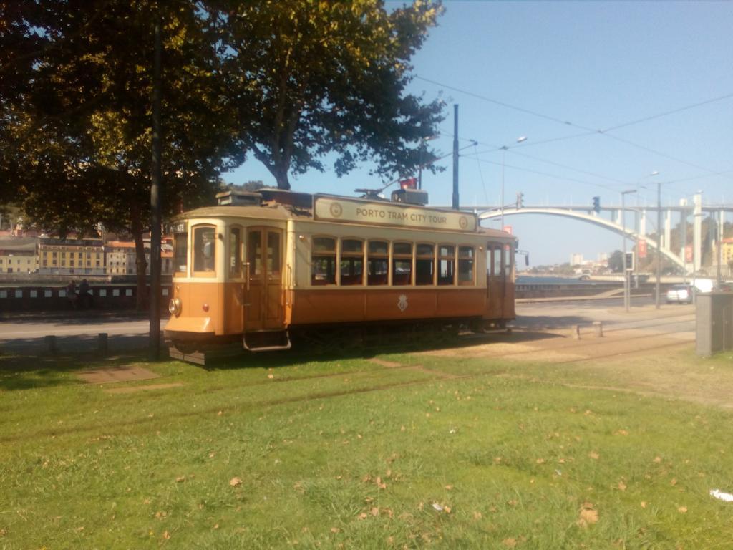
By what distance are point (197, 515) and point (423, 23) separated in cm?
1816

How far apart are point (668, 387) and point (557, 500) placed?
274 inches

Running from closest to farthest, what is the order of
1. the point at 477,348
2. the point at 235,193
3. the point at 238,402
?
the point at 238,402, the point at 235,193, the point at 477,348

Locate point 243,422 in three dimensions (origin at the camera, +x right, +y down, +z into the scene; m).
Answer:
(-1.52, 1.82, 7.89)

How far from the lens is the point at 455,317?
17.2 metres

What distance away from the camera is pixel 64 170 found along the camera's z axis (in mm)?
26125

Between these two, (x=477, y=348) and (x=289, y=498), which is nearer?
(x=289, y=498)

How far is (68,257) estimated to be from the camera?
34.2 metres

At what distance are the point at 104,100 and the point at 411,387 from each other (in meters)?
9.45

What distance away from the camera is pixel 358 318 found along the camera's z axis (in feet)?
48.8

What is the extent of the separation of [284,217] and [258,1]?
433cm

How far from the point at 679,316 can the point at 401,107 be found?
1865cm

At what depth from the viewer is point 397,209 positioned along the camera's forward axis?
15562 mm

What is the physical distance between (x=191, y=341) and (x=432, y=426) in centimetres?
697

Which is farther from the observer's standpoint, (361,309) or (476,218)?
(476,218)

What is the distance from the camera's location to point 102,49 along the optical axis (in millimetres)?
13602

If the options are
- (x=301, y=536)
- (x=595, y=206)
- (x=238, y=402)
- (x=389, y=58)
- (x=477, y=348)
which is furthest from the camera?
(x=595, y=206)

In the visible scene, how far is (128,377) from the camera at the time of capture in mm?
11594

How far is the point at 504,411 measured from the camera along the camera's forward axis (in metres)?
8.47

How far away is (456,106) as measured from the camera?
23.4 m

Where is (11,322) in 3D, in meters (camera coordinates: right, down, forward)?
(-13.63, 1.82, 24.48)

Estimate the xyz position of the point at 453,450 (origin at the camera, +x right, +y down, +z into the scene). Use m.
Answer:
(0.88, 1.79, 6.49)

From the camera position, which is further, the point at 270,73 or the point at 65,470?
the point at 270,73
